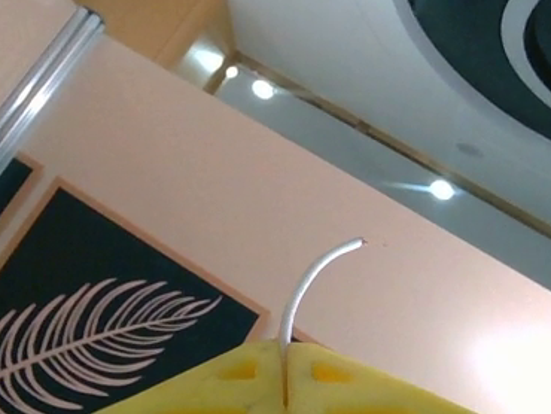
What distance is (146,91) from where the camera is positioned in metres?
0.775

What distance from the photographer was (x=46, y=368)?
0.722 metres

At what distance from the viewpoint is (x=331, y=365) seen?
0.083m

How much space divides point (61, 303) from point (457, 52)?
2143 millimetres

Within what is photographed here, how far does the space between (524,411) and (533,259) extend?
3.096m

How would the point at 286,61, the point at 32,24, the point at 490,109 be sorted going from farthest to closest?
the point at 286,61, the point at 490,109, the point at 32,24

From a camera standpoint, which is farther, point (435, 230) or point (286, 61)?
point (286, 61)

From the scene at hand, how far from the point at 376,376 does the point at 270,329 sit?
0.656 m

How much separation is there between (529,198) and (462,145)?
20.97 inches

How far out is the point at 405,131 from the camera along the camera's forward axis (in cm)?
340.6

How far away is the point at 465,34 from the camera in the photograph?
7.560 ft

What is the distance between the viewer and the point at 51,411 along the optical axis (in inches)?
28.09

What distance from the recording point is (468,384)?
70.8 centimetres

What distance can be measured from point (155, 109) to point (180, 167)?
87 mm

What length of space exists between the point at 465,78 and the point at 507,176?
2.819 feet

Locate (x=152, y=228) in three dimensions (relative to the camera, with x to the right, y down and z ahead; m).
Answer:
(-0.155, 0.026, 0.748)

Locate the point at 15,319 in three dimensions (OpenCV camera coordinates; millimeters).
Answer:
(-320, 138, 732)

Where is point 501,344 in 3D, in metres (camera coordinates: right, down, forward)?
(0.266, 0.161, 0.713)

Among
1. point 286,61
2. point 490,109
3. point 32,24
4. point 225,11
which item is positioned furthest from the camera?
point 286,61

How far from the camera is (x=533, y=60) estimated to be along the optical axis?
2.117m

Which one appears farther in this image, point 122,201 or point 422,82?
point 422,82

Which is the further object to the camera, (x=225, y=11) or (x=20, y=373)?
(x=225, y=11)

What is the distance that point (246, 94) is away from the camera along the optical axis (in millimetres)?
3773
